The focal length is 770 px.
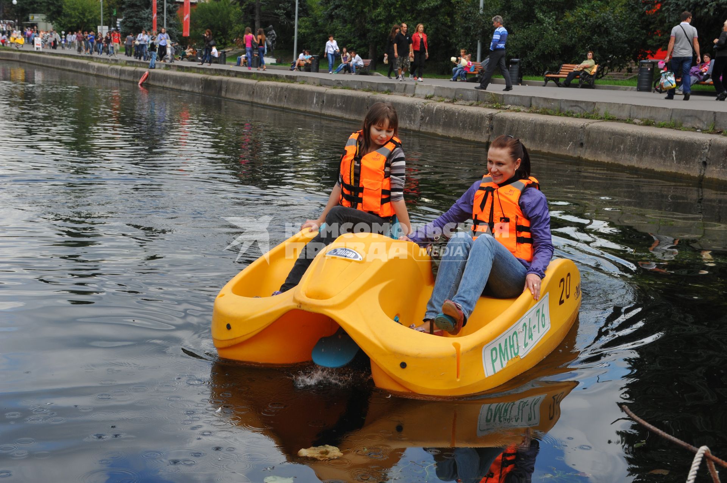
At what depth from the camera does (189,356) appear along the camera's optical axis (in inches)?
166

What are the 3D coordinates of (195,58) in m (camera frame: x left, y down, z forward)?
(9.26, -10.11, 42.31)

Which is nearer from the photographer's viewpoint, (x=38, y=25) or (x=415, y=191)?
(x=415, y=191)

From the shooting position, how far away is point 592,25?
2347 cm

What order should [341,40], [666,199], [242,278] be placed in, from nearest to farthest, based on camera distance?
[242,278] → [666,199] → [341,40]

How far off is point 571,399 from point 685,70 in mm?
12376

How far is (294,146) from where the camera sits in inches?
524

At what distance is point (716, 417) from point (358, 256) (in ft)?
6.24

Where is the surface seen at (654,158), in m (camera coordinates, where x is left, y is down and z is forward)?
(-4.23, -1.21, 11.16)

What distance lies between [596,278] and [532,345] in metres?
1.96

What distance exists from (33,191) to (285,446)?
6207 millimetres

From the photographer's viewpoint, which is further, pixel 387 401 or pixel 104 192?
pixel 104 192

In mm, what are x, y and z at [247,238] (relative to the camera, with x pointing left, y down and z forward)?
(1057, -28, 6988)

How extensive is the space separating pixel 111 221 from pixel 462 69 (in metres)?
17.8

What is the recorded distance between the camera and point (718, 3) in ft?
61.2

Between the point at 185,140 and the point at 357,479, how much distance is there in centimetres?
1143

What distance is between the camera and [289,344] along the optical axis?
13.5 feet

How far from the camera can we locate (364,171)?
486 centimetres

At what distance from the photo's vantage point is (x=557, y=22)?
82.4 feet

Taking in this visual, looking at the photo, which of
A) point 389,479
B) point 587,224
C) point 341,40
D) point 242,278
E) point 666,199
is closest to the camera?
point 389,479

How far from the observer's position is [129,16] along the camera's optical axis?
178 ft

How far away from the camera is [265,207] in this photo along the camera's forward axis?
8.20 m

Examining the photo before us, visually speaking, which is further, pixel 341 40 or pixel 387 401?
pixel 341 40
